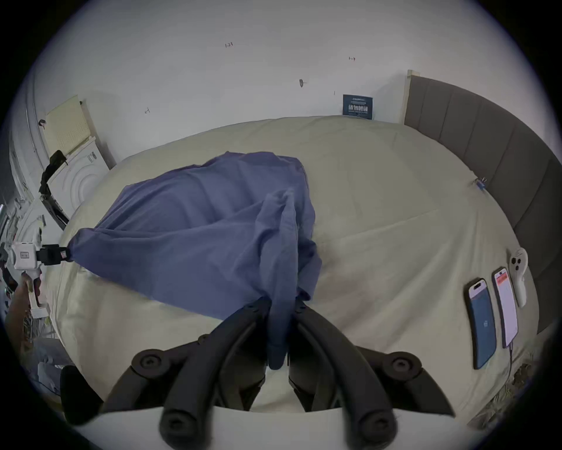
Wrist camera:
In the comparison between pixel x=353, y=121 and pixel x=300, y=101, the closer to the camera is pixel x=353, y=121.
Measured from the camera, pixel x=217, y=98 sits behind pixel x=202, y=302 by 20.4 inches.
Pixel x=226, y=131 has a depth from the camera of 26.4 inches.
